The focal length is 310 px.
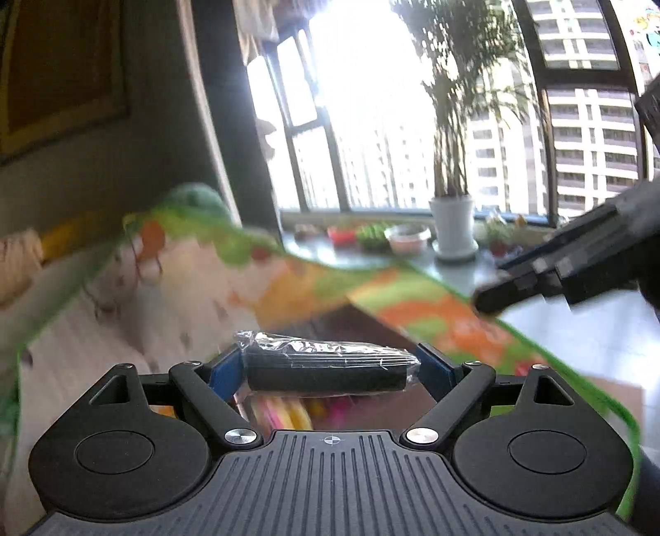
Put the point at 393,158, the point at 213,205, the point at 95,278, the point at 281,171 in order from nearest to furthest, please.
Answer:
the point at 95,278
the point at 213,205
the point at 393,158
the point at 281,171

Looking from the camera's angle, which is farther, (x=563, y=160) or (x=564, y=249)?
(x=563, y=160)

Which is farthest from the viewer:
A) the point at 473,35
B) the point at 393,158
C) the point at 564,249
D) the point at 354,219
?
the point at 354,219

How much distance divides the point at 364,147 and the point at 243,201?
1.845 meters

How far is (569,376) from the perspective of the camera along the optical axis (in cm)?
27.3

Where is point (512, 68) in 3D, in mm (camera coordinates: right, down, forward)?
(1127, -1275, 1360)

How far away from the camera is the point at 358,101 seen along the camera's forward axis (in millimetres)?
2488

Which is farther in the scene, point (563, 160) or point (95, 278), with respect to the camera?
point (563, 160)

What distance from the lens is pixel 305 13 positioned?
2.292 metres

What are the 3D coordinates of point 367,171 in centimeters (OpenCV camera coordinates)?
(34.1, -95.3, 280.0)

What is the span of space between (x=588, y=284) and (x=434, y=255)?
6.983ft

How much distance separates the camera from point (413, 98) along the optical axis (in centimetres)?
213.5

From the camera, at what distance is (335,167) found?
299.9cm

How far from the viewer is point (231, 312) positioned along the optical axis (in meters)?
0.651

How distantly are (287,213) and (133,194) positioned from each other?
264.7 centimetres

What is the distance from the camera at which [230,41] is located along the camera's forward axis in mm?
1000

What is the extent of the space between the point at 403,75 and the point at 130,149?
2058 millimetres

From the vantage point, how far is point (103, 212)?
915mm

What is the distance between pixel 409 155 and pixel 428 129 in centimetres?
29.9

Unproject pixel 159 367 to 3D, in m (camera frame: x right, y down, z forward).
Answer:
(-0.375, 0.206, 0.581)

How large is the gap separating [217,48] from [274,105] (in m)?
2.436

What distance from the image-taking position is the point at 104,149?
0.998 m

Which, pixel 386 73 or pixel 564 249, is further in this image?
pixel 386 73
